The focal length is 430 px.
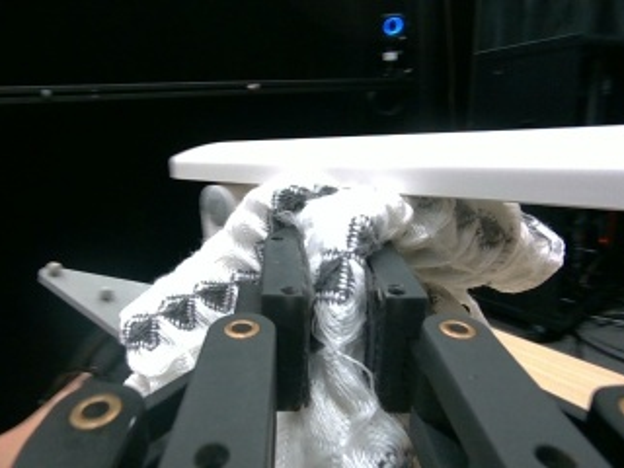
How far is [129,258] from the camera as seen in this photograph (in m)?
1.144

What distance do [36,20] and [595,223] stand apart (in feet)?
7.361

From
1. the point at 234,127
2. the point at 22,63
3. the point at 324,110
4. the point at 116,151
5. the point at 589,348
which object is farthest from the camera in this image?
the point at 589,348

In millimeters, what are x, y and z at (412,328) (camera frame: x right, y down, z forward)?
(17, 17, 75)

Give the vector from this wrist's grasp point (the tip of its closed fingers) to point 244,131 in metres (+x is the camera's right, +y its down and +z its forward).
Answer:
(-0.213, -0.326, 1.200)

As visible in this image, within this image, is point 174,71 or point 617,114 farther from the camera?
point 617,114

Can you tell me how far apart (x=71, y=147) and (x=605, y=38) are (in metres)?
1.843

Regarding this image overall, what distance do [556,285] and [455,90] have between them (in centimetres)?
92.2

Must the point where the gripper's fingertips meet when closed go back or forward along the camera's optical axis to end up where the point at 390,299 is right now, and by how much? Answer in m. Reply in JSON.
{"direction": "back", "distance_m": 0.039}

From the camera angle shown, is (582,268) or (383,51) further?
(582,268)

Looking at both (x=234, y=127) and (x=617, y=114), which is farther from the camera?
(x=617, y=114)

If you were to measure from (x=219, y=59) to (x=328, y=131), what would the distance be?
19.07 inches

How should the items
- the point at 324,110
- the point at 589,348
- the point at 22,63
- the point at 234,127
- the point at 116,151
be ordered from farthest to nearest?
the point at 589,348 → the point at 324,110 → the point at 234,127 → the point at 116,151 → the point at 22,63

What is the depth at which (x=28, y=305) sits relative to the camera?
1.000m

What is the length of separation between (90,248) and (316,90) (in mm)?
878

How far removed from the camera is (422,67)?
1627 mm

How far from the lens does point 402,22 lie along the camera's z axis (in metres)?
1.589

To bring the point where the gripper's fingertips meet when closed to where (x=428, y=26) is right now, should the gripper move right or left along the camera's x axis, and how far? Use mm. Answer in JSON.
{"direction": "right", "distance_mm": 424}

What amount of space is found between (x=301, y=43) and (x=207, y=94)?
396mm

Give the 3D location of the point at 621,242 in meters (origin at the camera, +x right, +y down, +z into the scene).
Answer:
(1.431, 0.040, 2.048)

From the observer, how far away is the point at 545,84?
160.1 centimetres

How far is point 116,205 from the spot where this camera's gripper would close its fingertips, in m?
1.115

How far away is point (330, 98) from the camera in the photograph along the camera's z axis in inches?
59.78

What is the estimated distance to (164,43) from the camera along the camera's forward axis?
3.617ft

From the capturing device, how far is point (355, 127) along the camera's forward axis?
5.355 feet

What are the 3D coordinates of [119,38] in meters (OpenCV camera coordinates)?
(-0.481, -0.491, 1.025)

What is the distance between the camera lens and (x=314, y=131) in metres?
1.501
